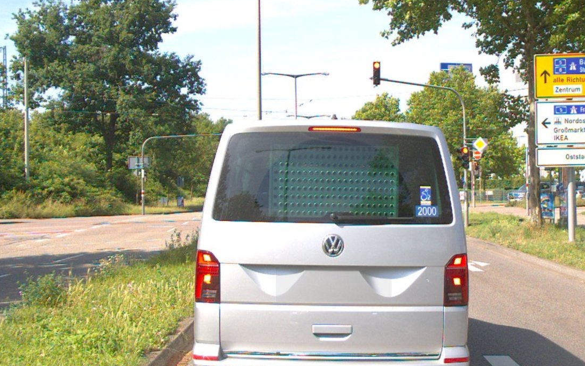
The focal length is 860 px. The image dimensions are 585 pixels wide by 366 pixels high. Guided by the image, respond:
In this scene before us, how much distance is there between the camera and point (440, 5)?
25.3m

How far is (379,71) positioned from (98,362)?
2605cm

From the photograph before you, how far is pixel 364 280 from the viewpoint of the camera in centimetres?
539

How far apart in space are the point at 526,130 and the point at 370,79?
657 centimetres

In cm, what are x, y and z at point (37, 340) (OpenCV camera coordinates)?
(-214, 126, 740)

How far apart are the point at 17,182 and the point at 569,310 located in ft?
160

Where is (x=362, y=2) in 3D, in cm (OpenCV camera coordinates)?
(206, -501, 2511)

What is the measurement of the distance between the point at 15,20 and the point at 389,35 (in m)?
61.0

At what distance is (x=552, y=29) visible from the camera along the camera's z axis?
2572 centimetres

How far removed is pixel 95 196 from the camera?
64.0 meters

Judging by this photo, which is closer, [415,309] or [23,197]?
[415,309]

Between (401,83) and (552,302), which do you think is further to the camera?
(401,83)

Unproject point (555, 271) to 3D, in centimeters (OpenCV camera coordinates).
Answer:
(530, 170, 1709)

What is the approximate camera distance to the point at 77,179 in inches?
2346

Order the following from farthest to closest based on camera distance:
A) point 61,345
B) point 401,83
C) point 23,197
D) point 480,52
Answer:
point 23,197
point 401,83
point 480,52
point 61,345

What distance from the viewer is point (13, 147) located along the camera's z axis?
65639 mm

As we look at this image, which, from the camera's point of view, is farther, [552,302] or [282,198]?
[552,302]

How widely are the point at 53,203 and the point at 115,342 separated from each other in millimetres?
51417

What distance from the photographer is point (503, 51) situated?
27.2 metres

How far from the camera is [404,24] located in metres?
27.5

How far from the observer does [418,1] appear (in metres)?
24.1

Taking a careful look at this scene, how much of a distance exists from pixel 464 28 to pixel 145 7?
5434 centimetres

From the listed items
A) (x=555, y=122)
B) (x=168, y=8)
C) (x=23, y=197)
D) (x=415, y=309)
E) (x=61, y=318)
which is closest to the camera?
(x=415, y=309)
